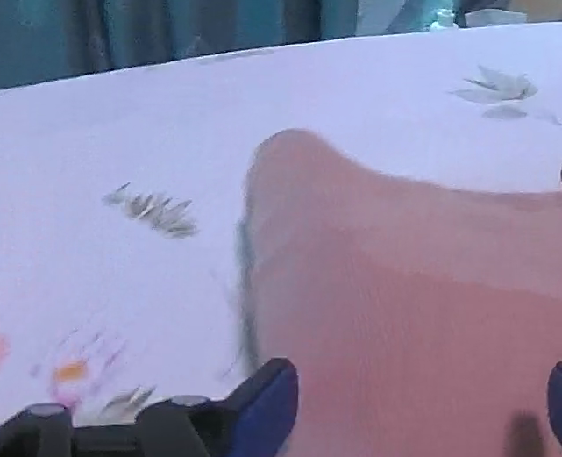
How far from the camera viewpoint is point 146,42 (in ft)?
4.140

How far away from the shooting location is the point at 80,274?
29.9 centimetres

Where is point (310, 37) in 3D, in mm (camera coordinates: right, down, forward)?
(50, -375, 1252)

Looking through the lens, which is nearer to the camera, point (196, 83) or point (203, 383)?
point (203, 383)

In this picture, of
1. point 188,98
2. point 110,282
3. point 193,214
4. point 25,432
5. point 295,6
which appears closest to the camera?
point 25,432

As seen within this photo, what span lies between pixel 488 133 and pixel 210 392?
229 millimetres

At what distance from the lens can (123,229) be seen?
323 millimetres

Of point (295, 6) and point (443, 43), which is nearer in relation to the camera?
point (443, 43)

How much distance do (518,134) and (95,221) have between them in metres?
0.246

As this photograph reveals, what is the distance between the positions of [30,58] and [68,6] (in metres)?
0.136

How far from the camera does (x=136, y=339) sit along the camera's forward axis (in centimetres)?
26.5

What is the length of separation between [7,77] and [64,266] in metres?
1.105

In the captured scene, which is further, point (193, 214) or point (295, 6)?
point (295, 6)

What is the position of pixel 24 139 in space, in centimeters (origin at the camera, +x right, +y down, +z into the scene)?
(-17.1, -5.6, 40.4)

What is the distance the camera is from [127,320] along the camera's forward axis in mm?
275

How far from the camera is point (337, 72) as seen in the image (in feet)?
1.435

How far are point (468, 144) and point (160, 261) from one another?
0.612ft

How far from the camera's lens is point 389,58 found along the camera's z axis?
17.59 inches

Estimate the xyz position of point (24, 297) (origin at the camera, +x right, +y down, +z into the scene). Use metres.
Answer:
(-0.121, 0.032, 0.289)

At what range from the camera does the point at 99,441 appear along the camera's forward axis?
97 mm

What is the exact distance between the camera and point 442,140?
367 mm

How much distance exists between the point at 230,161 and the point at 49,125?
143 millimetres

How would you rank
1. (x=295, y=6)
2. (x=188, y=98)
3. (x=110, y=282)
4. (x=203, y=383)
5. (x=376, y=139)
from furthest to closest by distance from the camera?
(x=295, y=6) > (x=188, y=98) > (x=376, y=139) > (x=110, y=282) > (x=203, y=383)
